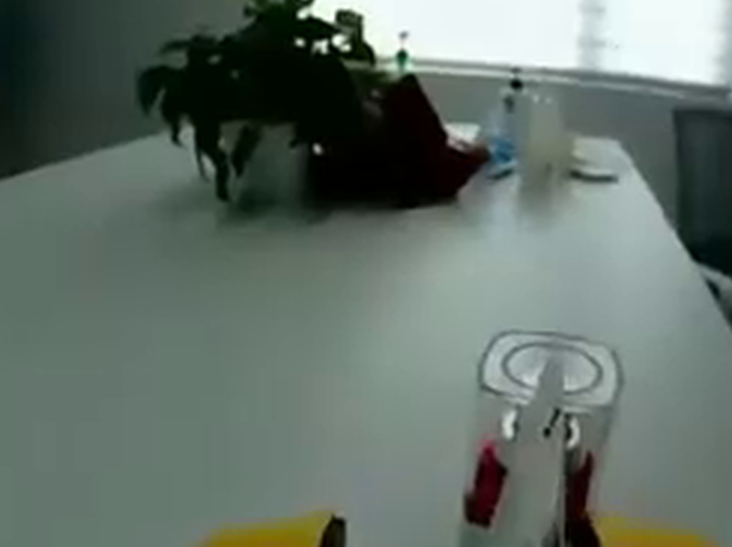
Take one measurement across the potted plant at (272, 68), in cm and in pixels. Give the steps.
True span ≈ 27.1 cm
Endpoints: (195, 138), (336, 12)
Span in pixels = sqrt((336 - 195)^2 + (138 - 12)^2) = 189 px
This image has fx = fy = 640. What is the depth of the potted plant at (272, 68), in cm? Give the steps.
Depth = focal length * true span / span in pixels = 640 * 27.1 / 189 = 91.8 cm
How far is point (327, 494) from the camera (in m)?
0.34
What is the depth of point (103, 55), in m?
2.50
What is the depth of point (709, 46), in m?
2.17
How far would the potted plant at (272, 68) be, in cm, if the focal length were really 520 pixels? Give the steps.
Depth = focal length * true span / span in pixels = 520 * 27.1 / 189 = 74.6 cm
